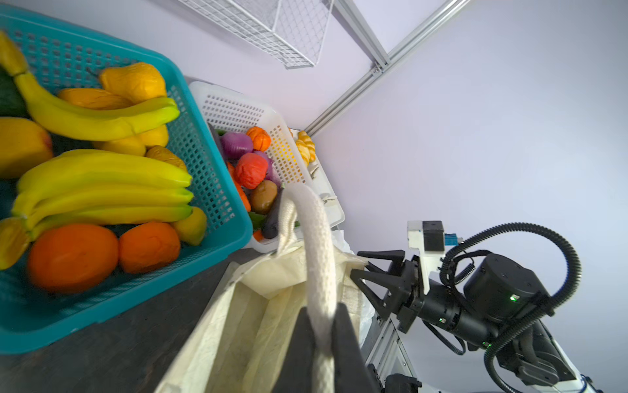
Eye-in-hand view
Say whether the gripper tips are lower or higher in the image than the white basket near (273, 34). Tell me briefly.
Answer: The gripper tips are lower in the image.
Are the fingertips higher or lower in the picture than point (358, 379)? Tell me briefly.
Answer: In the picture, the fingertips appear higher than point (358, 379).
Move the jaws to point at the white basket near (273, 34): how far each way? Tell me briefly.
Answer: Move 2.2 inches left and 5.3 inches up.
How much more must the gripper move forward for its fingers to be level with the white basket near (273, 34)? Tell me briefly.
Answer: 11.7 inches.
